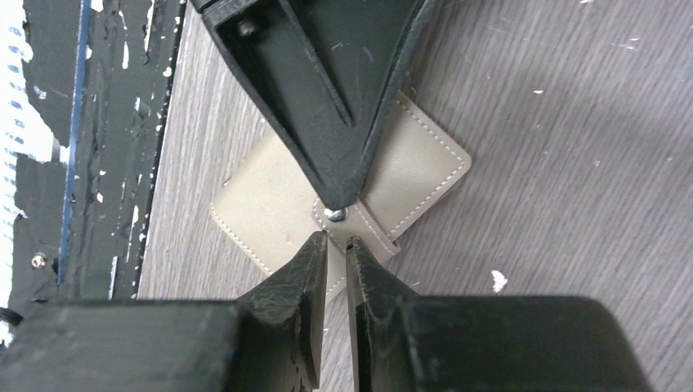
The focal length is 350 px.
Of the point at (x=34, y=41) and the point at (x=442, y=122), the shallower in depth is the point at (x=442, y=122).
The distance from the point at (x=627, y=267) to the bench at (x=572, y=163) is 4.9 cm.
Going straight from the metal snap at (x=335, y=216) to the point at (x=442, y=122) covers 6.2 cm.
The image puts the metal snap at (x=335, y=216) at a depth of 15.1 cm.
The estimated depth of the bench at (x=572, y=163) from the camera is 14.3 cm.
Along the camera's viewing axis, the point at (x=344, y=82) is 11.6 cm out.
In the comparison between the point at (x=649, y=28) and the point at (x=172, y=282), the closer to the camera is the point at (x=649, y=28).
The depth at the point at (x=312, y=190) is 15.6 cm.
